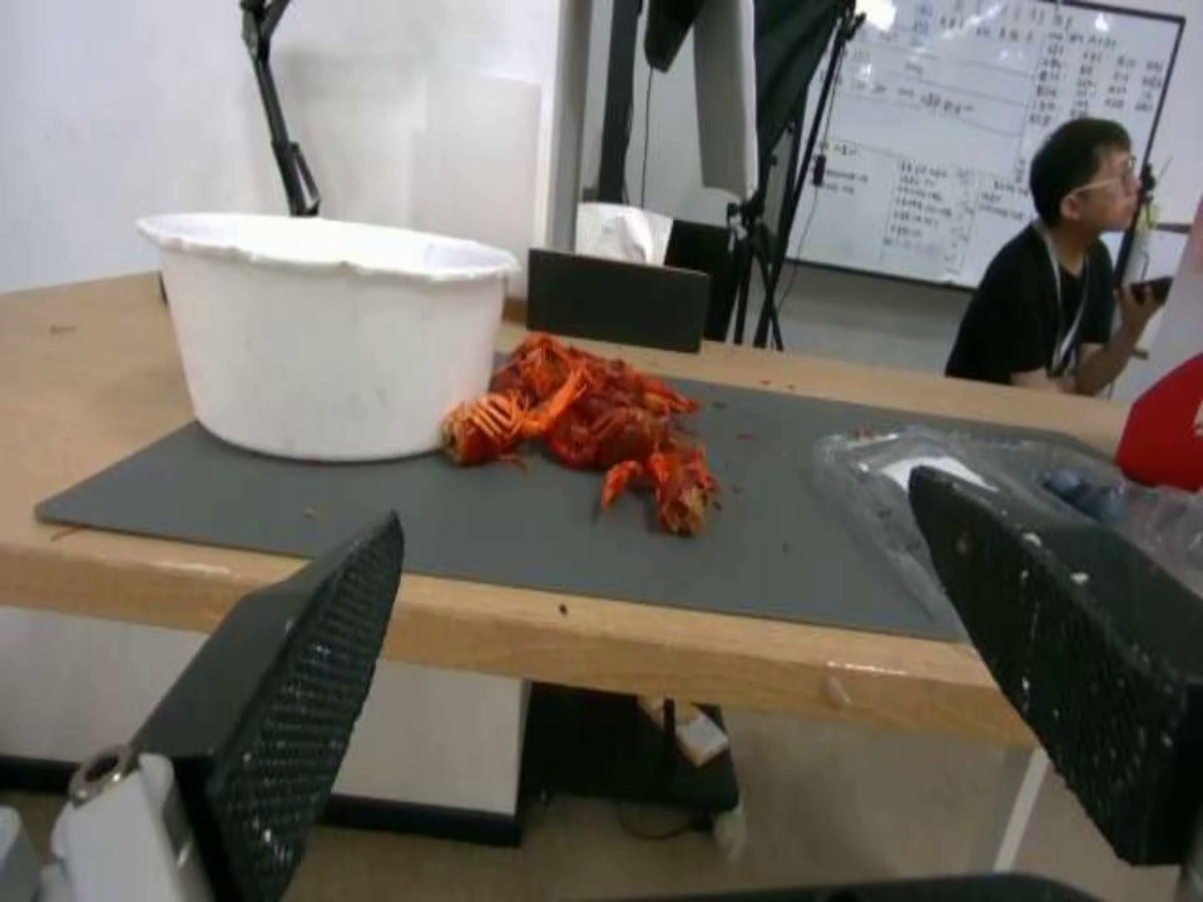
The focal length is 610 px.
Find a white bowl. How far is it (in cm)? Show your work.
Location: (332, 336)
Edges: (174, 327), (492, 354)
Span in pixels = √((492 − 174)² + (354 − 327)²) = 319 px
Actual span ≈ 18.2 cm
Distance from the camera = focal length × actual span / span in pixels = 610 × 18.2 / 319 = 34.8 cm
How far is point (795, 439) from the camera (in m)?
0.518
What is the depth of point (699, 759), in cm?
122.9
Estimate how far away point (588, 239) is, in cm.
80.6
